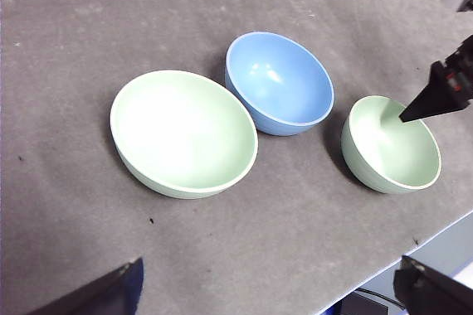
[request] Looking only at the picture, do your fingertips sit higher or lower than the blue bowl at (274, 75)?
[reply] lower
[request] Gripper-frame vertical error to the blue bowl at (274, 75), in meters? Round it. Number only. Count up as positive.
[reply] 0.04
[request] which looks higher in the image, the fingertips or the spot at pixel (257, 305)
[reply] the fingertips
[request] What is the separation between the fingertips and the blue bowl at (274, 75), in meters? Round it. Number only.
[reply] 0.40
